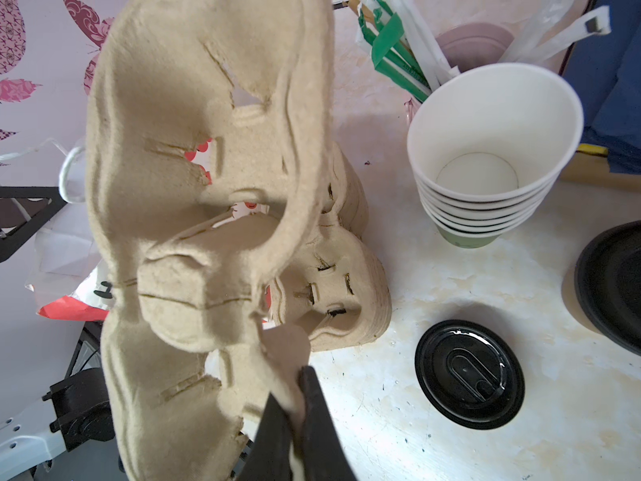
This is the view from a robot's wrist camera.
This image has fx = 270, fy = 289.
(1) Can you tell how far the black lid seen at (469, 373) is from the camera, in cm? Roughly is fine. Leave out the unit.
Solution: 29
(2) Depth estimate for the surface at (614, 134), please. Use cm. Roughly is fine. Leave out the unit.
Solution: 24
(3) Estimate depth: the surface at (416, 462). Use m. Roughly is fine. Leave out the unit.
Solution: 0.31
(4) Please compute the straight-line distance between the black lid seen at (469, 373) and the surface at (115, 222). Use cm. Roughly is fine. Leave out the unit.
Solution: 33
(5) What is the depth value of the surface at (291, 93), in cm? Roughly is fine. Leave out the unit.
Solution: 7
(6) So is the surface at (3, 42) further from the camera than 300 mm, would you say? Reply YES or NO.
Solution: YES
